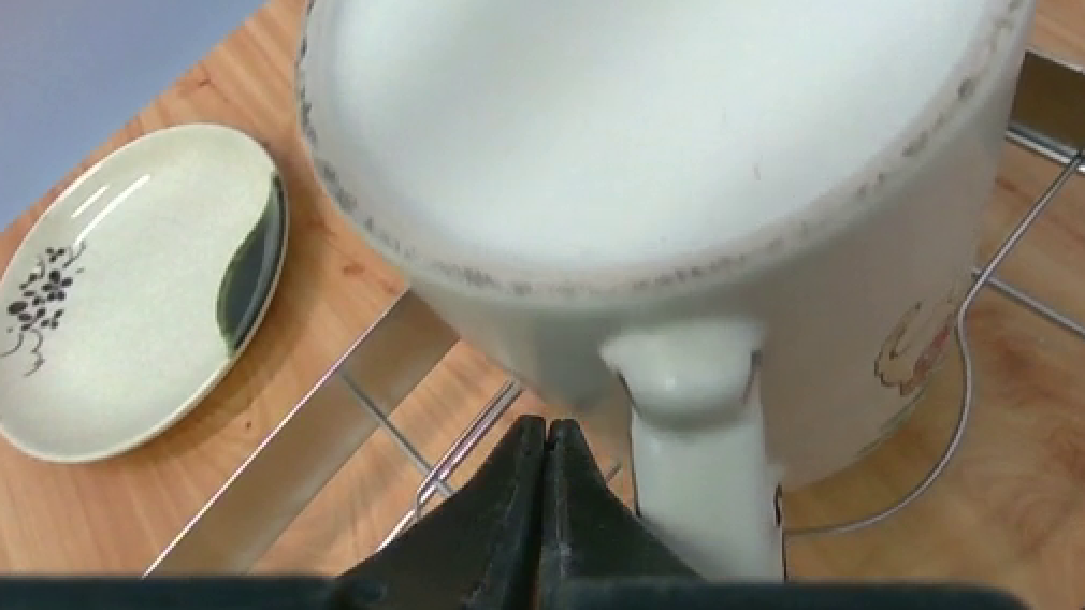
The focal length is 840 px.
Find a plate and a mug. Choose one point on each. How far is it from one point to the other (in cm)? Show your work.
Plate: pixel (138, 291), depth ≈ 35.2 cm
Mug: pixel (658, 89), depth ≈ 10.7 cm
Difference across the image ≈ 19.8 cm
Depth difference = 35.2 − 10.7 = 24.5 cm
Total distance = √(difference across the image² + depth difference²) = √(19.8² + 24.5²) = 31.5 cm
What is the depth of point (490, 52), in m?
0.119
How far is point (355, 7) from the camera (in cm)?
13.1
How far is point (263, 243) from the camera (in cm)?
32.8
